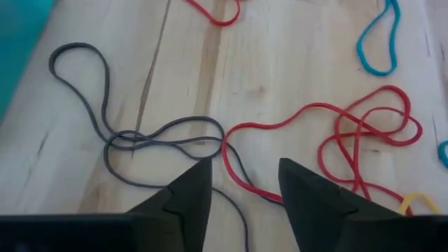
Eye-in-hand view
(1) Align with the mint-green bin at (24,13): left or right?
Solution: Left.
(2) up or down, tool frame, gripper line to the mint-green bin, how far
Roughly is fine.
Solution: Up 75 millimetres.
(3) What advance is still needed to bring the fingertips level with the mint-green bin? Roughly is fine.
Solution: 63 millimetres.
